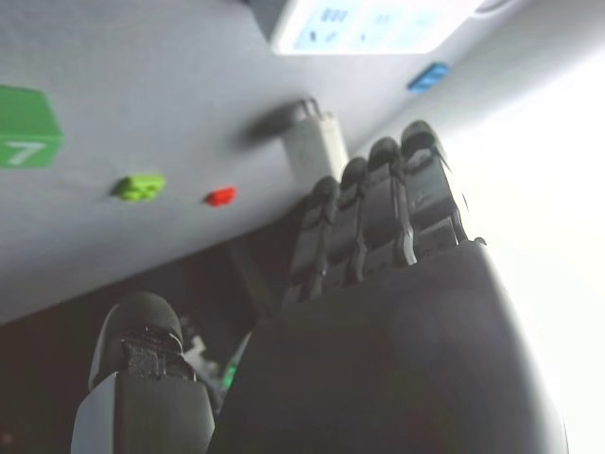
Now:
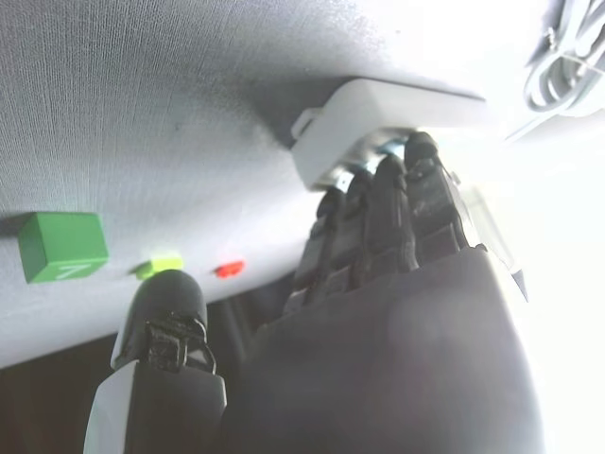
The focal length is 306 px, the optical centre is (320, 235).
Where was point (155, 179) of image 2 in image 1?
[97, 40]
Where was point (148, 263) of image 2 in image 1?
[128, 179]
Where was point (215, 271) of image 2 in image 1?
[205, 200]
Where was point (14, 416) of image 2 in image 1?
[37, 363]
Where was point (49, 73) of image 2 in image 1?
out of view
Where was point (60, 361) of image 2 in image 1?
[72, 310]
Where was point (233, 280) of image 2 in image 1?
[230, 216]
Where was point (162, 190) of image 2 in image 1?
[110, 61]
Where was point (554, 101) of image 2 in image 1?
out of view
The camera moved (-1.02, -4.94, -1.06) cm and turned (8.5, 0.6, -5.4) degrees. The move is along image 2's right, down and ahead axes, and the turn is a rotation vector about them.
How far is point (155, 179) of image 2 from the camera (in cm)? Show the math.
Same point in image 1: (97, 40)
Lens distortion: small
With the camera's turn undone = (97, 40) rotated by (-8.5, -0.6, 5.4) degrees = (126, 80)
Shift in y = 80 − 179 = -99 px
Pixels from centre = 80 − 235 = -155 px
Depth = (focal length × move down − pixels from centre × move ahead) ÷ shift = (306 × (-4.94) − (-155) × (-1.06)) ÷ (-99) = (-1511.64 − 164.3) ÷ (-99) = -1675.94 ÷ (-99) = 16.9 cm
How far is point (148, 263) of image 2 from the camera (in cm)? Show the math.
Same point in image 1: (128, 179)
Lens distortion: small
With the camera's turn undone = (128, 179) rotated by (-8.5, -0.6, 5.4) degrees = (131, 207)
Shift in y = 207 − 263 = -56 px
Pixels from centre = 207 − 235 = -28 px
Depth = (focal length × move down − pixels from centre × move ahead) ÷ shift = (306 × (-4.94) − (-28) × (-1.06)) ÷ (-56) = (-1511.64 − 29.68) ÷ (-56) = -1541.32 ÷ (-56) = 27.5 cm
